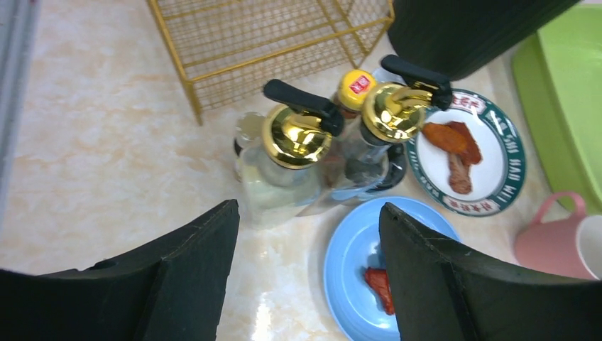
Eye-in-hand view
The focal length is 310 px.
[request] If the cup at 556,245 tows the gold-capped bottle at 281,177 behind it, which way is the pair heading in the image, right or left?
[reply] right
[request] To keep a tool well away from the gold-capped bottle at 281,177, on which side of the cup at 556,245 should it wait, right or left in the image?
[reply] right
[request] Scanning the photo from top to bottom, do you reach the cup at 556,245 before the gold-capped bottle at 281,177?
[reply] no
